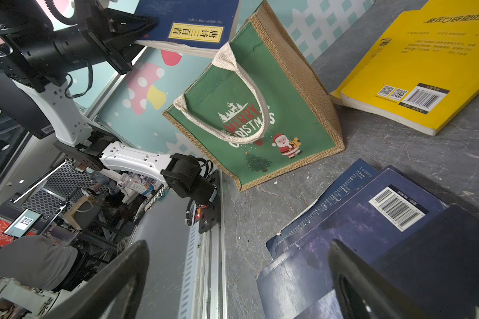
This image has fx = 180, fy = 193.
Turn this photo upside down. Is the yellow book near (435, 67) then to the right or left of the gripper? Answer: Left
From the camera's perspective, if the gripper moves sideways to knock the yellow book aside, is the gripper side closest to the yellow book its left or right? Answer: Right
